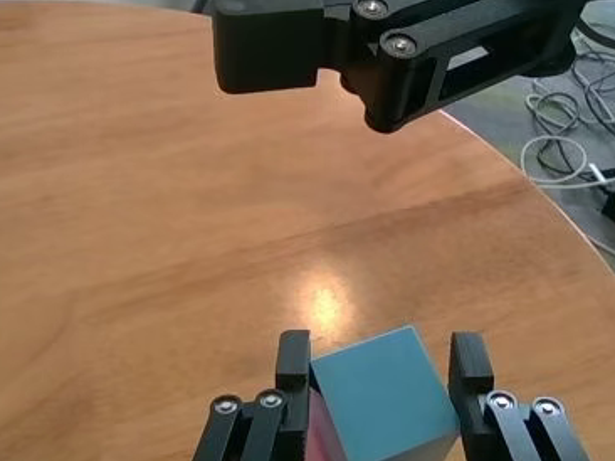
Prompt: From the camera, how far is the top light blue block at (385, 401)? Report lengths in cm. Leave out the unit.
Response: 16.9

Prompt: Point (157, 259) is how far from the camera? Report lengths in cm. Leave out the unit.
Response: 29.9

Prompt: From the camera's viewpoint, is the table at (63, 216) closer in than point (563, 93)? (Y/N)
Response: Y

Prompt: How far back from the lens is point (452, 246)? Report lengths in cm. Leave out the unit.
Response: 31.7

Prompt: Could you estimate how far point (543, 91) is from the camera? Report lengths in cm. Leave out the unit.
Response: 160.3

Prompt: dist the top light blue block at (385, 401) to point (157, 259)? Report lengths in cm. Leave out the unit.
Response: 15.9

